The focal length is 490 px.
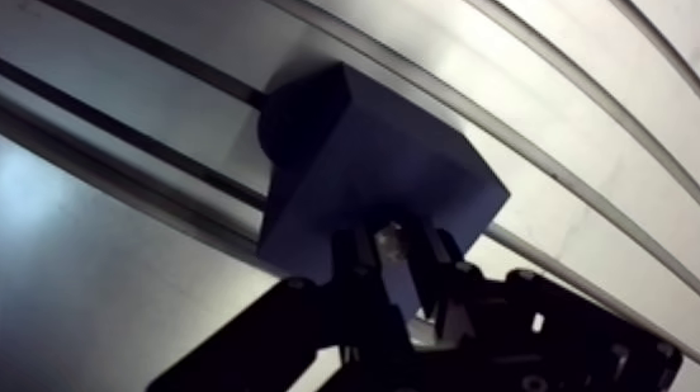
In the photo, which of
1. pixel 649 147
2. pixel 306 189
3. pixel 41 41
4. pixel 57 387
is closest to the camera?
pixel 306 189

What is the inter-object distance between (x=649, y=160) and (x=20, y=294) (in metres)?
0.41

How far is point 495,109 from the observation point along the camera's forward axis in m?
0.24

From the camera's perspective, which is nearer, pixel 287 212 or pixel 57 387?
pixel 287 212

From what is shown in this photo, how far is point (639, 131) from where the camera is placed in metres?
0.26

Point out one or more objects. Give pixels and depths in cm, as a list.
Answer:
- dark blue block (365, 161): 17.2 cm

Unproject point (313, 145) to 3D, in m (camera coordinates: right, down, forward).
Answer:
(-0.014, -0.019, 0.185)

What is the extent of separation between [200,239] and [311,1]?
0.14 m

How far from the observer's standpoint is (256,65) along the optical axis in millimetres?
224

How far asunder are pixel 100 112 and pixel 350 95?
14.6 cm

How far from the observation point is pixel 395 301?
0.19 metres

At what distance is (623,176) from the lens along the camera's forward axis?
0.26 m

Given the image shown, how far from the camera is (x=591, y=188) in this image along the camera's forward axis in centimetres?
26.8

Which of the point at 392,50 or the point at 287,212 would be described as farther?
the point at 392,50

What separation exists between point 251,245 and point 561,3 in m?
0.21

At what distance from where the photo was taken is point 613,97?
0.792ft

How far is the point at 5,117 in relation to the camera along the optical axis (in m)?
0.22

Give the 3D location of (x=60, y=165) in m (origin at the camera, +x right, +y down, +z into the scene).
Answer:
(-0.155, -0.016, 0.229)
